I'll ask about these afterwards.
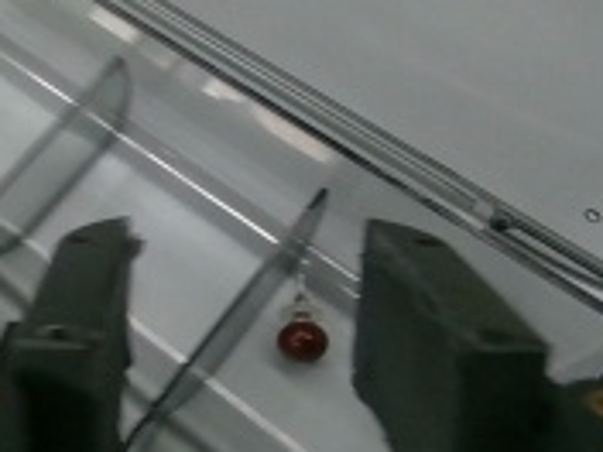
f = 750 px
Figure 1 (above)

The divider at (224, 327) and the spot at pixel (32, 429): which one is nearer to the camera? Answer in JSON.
{"estimate": "spot at pixel (32, 429)"}
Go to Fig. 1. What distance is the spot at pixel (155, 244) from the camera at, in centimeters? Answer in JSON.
{"estimate_cm": 18.2}
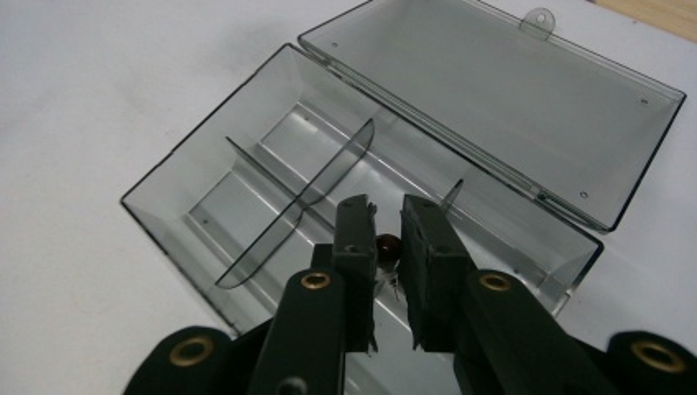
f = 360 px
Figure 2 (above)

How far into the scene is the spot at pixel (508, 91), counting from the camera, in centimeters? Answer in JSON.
{"estimate_cm": 21.5}
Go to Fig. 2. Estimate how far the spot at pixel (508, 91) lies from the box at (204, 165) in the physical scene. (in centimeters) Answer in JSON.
{"estimate_cm": 18.5}
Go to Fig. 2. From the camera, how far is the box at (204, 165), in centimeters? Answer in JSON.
{"estimate_cm": 20.5}
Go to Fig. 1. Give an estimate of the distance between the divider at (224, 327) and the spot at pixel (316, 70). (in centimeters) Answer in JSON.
{"estimate_cm": 7.8}
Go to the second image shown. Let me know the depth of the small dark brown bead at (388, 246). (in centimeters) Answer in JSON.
{"estimate_cm": 10.3}
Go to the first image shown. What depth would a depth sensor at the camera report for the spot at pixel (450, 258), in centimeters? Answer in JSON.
{"estimate_cm": 9.5}
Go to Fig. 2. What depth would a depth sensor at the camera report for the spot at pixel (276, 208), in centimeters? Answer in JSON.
{"estimate_cm": 21.1}
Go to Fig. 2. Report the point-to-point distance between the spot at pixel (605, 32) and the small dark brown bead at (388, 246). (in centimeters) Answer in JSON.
{"estimate_cm": 22.2}
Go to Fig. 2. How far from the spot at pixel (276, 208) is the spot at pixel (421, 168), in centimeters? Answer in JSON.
{"estimate_cm": 8.6}
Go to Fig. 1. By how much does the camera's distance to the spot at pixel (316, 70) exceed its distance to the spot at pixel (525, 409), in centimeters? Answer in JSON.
{"estimate_cm": 12.4}
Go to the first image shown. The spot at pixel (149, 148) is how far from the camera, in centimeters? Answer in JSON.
{"estimate_cm": 18.9}
